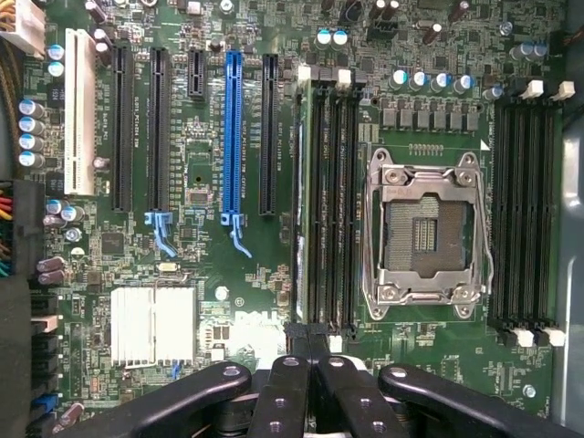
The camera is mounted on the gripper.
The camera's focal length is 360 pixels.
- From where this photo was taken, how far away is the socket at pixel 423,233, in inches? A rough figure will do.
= 9
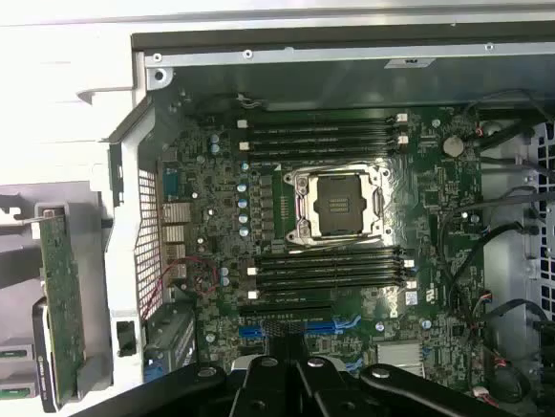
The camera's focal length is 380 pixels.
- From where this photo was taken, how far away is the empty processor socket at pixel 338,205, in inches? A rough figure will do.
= 14
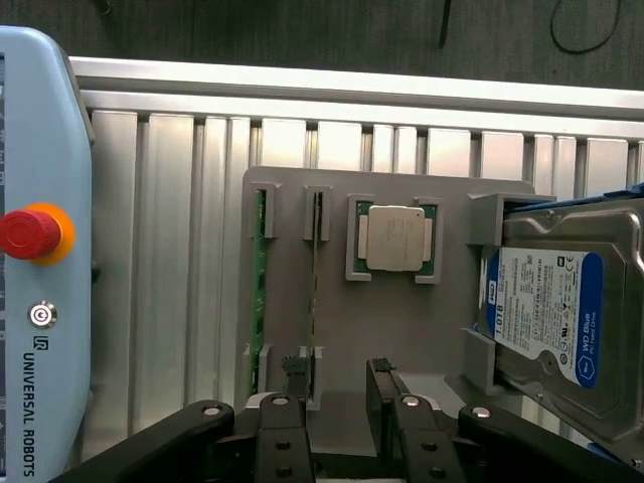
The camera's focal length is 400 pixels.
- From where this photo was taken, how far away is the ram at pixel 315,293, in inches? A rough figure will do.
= 11
